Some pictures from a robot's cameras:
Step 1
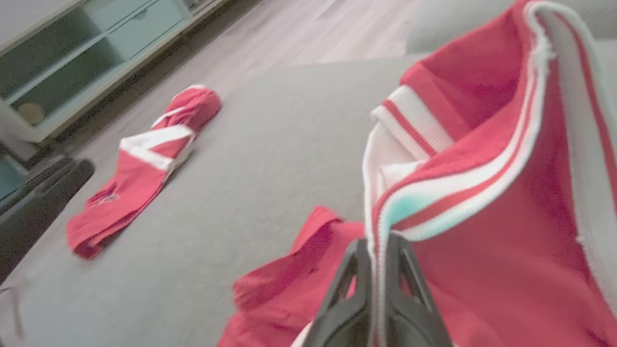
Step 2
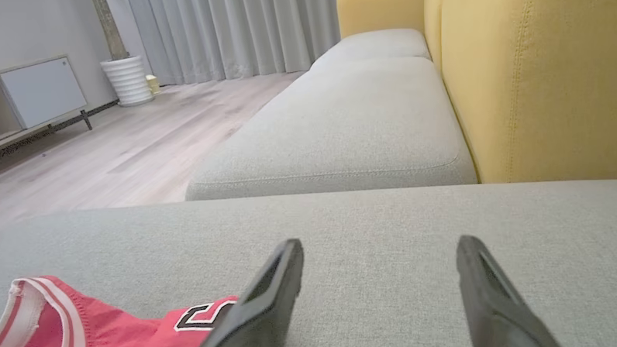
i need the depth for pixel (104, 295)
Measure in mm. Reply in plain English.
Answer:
Pixel (104, 295) sits 395mm from the camera.
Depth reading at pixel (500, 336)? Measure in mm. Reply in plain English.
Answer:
From the look of it, pixel (500, 336) is 72mm from the camera.
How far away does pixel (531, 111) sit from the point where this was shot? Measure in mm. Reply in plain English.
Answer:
The range from the camera to pixel (531, 111) is 523mm.
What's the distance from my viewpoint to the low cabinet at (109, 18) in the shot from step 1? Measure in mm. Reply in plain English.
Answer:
Along the camera's viewing axis, the low cabinet at (109, 18) in the shot from step 1 is 2077mm out.
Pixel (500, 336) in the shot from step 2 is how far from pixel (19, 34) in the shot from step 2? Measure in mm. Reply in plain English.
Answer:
As the crow flies, pixel (19, 34) in the shot from step 2 to pixel (500, 336) in the shot from step 2 is 3653mm.
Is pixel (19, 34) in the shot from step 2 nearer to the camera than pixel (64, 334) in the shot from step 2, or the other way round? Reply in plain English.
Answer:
Of pixel (64, 334) in the shot from step 2 and pixel (19, 34) in the shot from step 2, the camera is closer to pixel (64, 334) in the shot from step 2.
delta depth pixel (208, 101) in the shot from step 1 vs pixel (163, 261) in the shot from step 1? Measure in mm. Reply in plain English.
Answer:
Pixel (208, 101) in the shot from step 1 is more remote from the camera than pixel (163, 261) in the shot from step 1 by 212mm.
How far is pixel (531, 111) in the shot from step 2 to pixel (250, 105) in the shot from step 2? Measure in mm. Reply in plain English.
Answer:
Measured point to point, pixel (531, 111) in the shot from step 2 and pixel (250, 105) in the shot from step 2 are 2525mm apart.
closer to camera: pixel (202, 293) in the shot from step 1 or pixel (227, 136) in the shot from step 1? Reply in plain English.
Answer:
Of the two, pixel (202, 293) in the shot from step 1 and pixel (227, 136) in the shot from step 1, the one nearest the camera is pixel (202, 293) in the shot from step 1.
